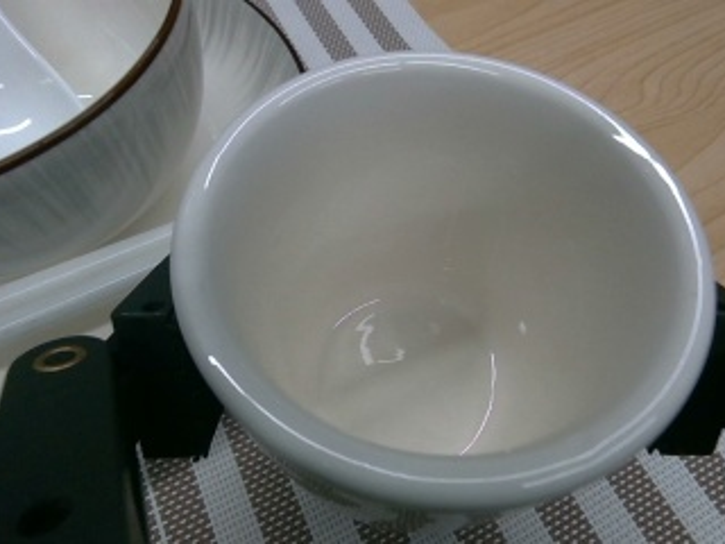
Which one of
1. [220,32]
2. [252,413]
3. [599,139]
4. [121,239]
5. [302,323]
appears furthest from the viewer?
[220,32]

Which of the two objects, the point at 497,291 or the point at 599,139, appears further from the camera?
the point at 497,291

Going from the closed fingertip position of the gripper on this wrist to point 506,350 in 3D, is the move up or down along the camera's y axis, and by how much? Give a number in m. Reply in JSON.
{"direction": "down", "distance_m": 0.023}

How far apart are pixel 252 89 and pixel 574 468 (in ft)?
0.55

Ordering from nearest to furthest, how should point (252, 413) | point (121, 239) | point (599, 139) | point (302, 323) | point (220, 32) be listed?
point (252, 413) → point (599, 139) → point (302, 323) → point (121, 239) → point (220, 32)

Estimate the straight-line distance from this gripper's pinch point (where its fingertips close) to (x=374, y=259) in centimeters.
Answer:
1.5

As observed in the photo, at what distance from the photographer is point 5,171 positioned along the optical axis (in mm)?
91

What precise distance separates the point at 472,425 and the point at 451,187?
5.5cm

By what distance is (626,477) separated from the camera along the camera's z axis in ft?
0.44

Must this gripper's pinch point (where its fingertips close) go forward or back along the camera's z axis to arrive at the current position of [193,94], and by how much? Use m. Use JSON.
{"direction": "forward", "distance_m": 0.022}

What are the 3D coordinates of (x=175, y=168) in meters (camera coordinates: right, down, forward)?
(-0.051, -0.028, 0.135)

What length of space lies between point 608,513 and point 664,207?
95 mm

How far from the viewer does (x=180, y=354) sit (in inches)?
3.01

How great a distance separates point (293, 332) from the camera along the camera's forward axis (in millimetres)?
112

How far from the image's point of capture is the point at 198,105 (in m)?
0.14

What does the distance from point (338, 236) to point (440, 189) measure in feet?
0.08

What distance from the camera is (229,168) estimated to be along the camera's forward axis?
8.3cm

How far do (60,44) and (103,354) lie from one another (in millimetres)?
126

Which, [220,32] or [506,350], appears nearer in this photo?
[506,350]

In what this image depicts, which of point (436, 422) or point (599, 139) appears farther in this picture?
point (436, 422)

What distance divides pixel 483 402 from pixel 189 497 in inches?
3.27

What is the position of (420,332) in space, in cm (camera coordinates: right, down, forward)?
(1.5, 1.6, 12.8)

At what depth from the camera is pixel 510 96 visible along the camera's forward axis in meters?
0.09

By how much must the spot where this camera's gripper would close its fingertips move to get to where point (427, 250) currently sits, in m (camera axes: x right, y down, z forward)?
(0.007, -0.001, 0.013)

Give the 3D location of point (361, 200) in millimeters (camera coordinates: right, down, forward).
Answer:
(0, -15, 106)

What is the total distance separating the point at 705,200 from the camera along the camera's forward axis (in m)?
0.18

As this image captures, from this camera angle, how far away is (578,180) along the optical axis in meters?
0.09
